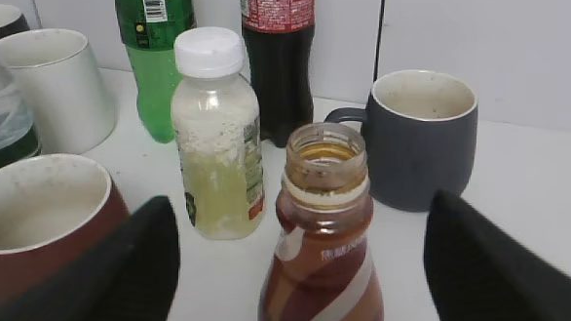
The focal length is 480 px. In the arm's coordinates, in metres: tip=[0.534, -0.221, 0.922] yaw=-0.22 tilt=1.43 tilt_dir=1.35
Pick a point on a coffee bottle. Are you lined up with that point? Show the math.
Coffee bottle: at (323, 278)
Where the gripper would land if lowered vertically: below the image
Offset right in the image ≈ 0.008 m
Offset up in the image ≈ 0.030 m
Image right, in the arm's axes = (cos(yaw), sin(yaw)) = (cos(-0.22), sin(-0.22)) = (0.976, -0.218)
Image up, in the arm's axes = (-sin(yaw), cos(yaw)) = (0.218, 0.976)
Move = offset right × image right + offset up × image up = 0.008 × (0.976, -0.218) + 0.030 × (0.218, 0.976) = (0.014, 0.028) m
New position = tip + move = (0.534, -0.221) + (0.014, 0.028) = (0.548, -0.193) m
Length of the move = √(0.014² + 0.028²) = 0.031 m
Lined up (within 0.02 m)? 0.031 ≥ 0.02, so no
